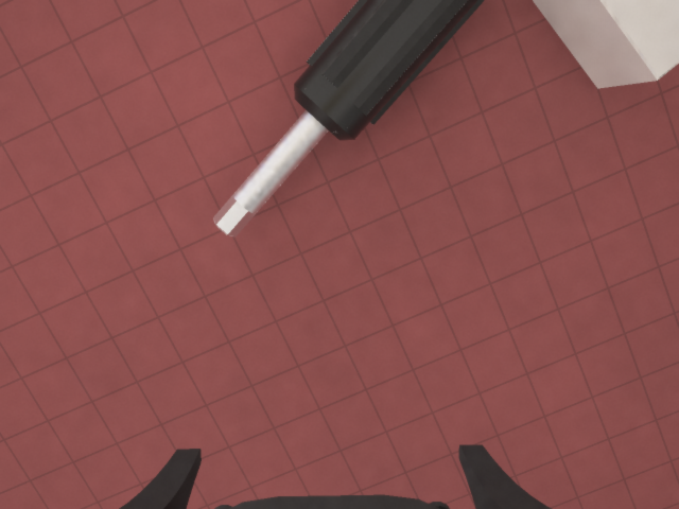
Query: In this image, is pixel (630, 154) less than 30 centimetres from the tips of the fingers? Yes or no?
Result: Yes.
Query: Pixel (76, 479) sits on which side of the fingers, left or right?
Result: Left.
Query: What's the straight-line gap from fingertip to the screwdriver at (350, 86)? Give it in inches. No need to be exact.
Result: 4 inches.
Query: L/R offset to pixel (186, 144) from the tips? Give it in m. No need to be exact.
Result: 0.05 metres to the left.
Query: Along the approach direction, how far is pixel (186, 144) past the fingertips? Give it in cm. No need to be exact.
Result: 5 centimetres.
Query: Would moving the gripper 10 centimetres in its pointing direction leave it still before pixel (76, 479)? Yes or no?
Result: No.
